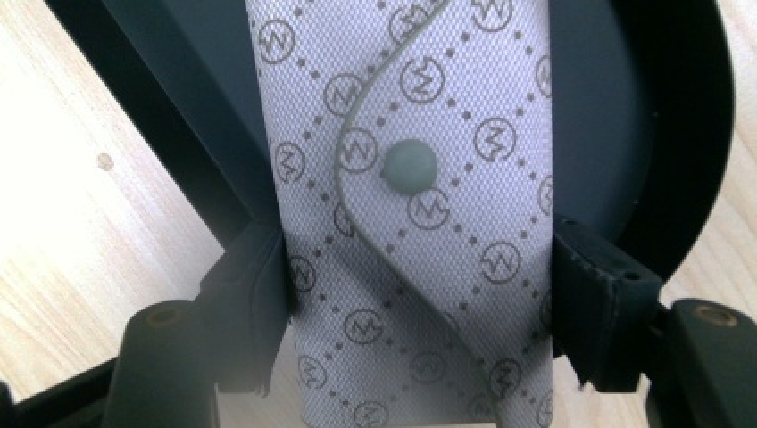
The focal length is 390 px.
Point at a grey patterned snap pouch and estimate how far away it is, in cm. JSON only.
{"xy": [402, 179], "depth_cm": 6.4}
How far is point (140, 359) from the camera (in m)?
0.053
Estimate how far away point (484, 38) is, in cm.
6.1
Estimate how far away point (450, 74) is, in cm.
6.2
